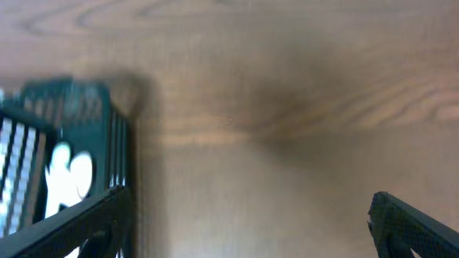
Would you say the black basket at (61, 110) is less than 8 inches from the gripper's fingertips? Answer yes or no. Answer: no
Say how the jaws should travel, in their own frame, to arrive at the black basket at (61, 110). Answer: left by 9.0 inches, down by 2.0 inches, forward by 8.2 inches
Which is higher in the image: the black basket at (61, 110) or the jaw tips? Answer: the black basket at (61, 110)
